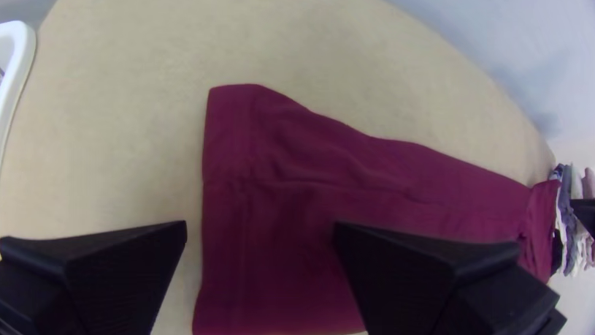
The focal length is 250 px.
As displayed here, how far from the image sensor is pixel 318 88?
0.171 metres

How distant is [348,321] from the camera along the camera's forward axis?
5.42 inches

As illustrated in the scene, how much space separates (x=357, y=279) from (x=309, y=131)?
0.276ft

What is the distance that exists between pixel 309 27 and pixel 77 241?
200 mm

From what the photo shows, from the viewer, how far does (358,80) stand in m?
0.186

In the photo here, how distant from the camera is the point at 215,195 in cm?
12.7

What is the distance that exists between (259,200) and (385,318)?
84mm

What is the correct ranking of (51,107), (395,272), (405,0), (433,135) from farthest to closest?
(405,0) → (433,135) → (51,107) → (395,272)

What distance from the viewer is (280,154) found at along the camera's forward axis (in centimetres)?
13.6

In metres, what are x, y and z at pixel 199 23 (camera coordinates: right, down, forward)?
(-0.066, -0.103, 0.148)

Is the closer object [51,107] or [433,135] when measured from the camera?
[51,107]

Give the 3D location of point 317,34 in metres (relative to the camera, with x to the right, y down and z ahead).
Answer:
(0.019, -0.104, 0.180)

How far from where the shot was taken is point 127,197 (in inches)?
4.59

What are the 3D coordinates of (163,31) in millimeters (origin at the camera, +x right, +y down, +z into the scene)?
(-90, -96, 138)

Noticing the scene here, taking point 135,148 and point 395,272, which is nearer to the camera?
point 395,272

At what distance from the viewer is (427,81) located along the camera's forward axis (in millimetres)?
223

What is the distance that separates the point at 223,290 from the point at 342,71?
0.169 m

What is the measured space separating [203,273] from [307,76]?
0.467 feet

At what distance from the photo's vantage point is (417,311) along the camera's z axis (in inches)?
2.23

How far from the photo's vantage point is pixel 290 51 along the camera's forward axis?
0.169 m

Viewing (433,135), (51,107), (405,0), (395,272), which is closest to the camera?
(395,272)

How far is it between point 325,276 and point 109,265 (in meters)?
0.114

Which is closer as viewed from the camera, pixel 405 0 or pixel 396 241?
pixel 396 241
